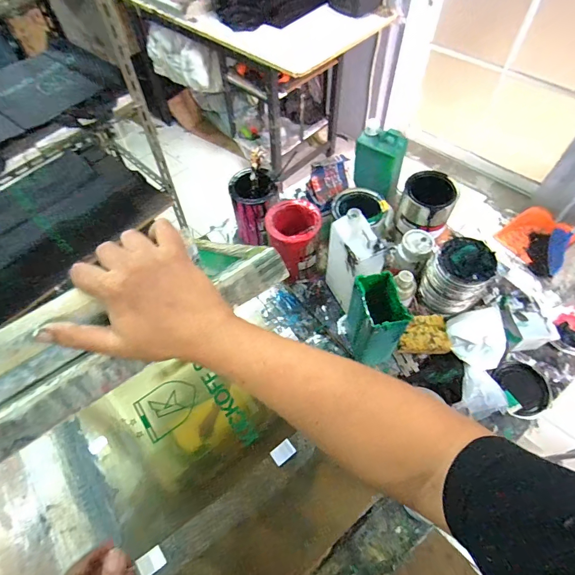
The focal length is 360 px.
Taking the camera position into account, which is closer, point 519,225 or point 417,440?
point 417,440

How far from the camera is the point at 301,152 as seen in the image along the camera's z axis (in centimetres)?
229.0

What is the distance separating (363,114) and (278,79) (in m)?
0.692

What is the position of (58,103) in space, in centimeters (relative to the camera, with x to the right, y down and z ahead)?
(-89.4, -72.1, 140.8)

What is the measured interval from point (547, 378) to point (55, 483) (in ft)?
2.996

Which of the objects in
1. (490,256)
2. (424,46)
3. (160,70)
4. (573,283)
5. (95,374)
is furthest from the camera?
(160,70)

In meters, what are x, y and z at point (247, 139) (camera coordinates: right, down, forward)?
(-0.224, -0.825, 2.007)

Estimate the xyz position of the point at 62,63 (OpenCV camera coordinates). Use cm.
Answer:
(-87.2, -86.8, 139.4)

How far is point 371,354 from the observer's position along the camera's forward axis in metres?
0.624

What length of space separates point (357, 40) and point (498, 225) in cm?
121.0

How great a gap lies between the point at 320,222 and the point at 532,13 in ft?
5.634

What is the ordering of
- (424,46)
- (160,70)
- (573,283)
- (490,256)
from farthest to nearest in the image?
(160,70)
(424,46)
(573,283)
(490,256)

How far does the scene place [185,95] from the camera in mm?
2498

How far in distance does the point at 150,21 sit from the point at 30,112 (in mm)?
1029

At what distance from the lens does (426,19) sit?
185.4cm

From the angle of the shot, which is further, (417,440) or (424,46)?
(424,46)

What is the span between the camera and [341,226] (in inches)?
24.15

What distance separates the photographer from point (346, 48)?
1.842 m

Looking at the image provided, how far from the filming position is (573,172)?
5.628 ft

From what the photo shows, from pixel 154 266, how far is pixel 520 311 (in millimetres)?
678

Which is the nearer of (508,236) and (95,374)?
(95,374)

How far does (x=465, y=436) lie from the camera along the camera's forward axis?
279 millimetres

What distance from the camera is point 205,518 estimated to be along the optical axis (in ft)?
2.005
